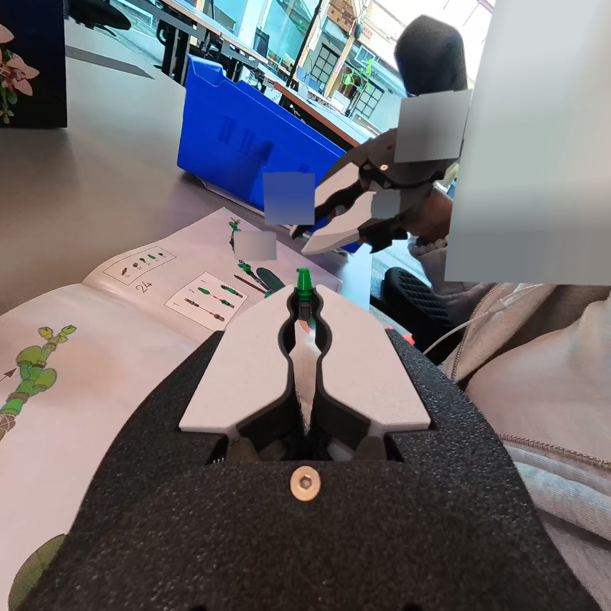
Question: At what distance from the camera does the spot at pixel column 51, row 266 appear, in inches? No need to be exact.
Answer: 6

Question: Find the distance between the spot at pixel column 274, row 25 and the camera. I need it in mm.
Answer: 4703

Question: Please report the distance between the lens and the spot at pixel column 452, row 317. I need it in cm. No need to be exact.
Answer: 37

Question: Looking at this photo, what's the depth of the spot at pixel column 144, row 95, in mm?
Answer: 443

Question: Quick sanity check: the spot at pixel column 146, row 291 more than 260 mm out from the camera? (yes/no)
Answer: no

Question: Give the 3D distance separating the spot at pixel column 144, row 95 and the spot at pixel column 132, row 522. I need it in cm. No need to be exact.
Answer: 62

